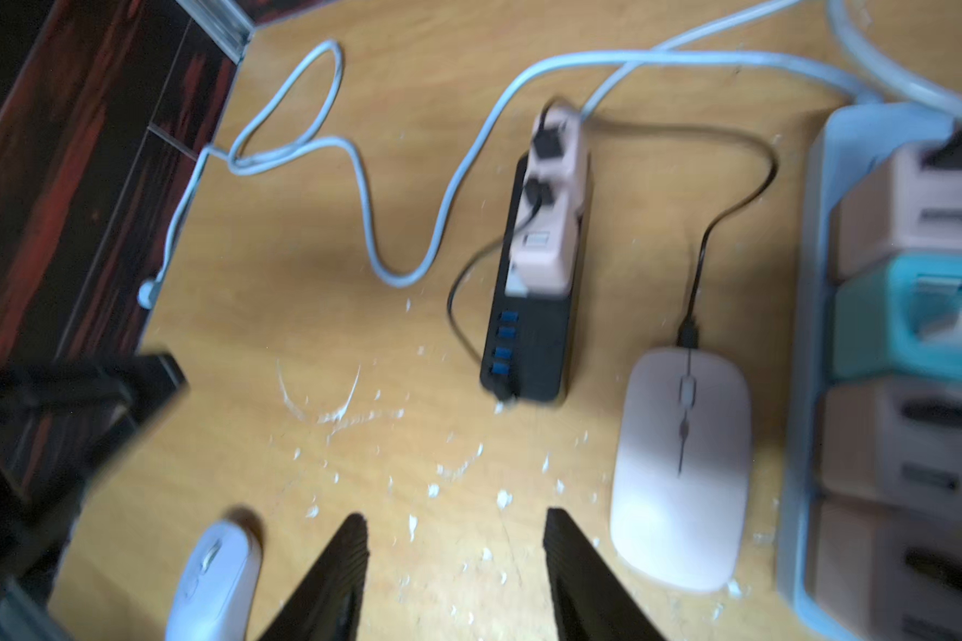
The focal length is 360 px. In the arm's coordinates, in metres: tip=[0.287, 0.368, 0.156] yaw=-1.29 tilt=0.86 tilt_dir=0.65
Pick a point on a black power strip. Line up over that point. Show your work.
Black power strip: at (525, 365)
Where the gripper would land: (542, 486)
Gap right in the image ≈ 0.000 m
Gap up in the image ≈ 0.065 m
Image right, in the arm's axes = (cos(yaw), sin(yaw)) = (cos(-1.29), sin(-1.29)) = (0.277, -0.961)
Image up, in the arm's axes = (-sin(yaw), cos(yaw)) = (0.961, 0.277)
Move = gap right × image right + gap up × image up = 0.000 × (0.277, -0.961) + 0.065 × (0.961, 0.277) = (0.062, 0.018) m
New position = tip + move = (0.287, 0.368) + (0.062, 0.018) = (0.349, 0.386) m
Length of the move = √(0.062² + 0.018²) = 0.065 m
Lined up before moving (within 0.02 m)? 0.065 ≥ 0.02, so no
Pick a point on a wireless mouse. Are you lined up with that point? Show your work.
Wireless mouse: at (685, 444)
Where the gripper would land: (542, 486)
Gap right in the image ≈ 0.075 m
Gap up in the image ≈ 0.023 m
Image right, in the arm's axes = (cos(yaw), sin(yaw)) = (cos(-1.29), sin(-1.29)) = (0.277, -0.961)
Image up, in the arm's axes = (-sin(yaw), cos(yaw)) = (0.961, 0.277)
Move = gap right × image right + gap up × image up = 0.075 × (0.277, -0.961) + 0.023 × (0.961, 0.277) = (0.043, -0.066) m
New position = tip + move = (0.287, 0.368) + (0.043, -0.066) = (0.330, 0.302) m
Length of the move = √(0.043² + (-0.066)²) = 0.079 m
Lined up (within 0.02 m)? 0.079 ≥ 0.02, so no
